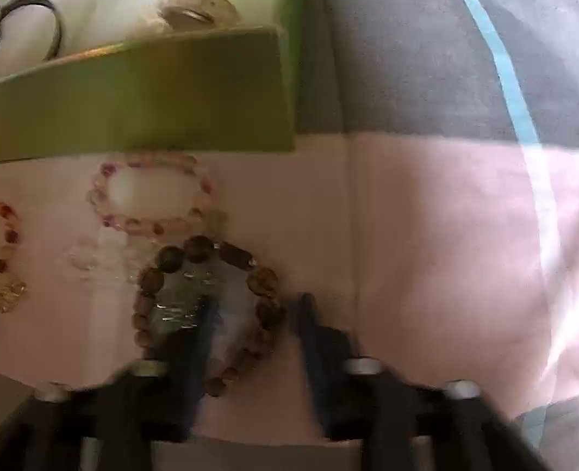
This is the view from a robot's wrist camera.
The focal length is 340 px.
Operator: So how far away from us is the spot at pixel (448, 174) in this picture (cm)?
Robot: Looks like 13.6 centimetres.
Operator: So how far away from us is the spot at pixel (428, 1) in this picture (cm)?
Robot: Looks like 15.9 centimetres.
Operator: So how far away from us is the spot at pixel (125, 69) in this picture (cm)?
Robot: Looks like 8.5 centimetres.
Operator: So how far away from us is the spot at pixel (90, 379) in this picture (cm)?
Robot: Looks like 12.4 centimetres.
Operator: So how far away from us is the spot at pixel (114, 441) in this picture (cm)?
Robot: Looks like 5.2 centimetres.
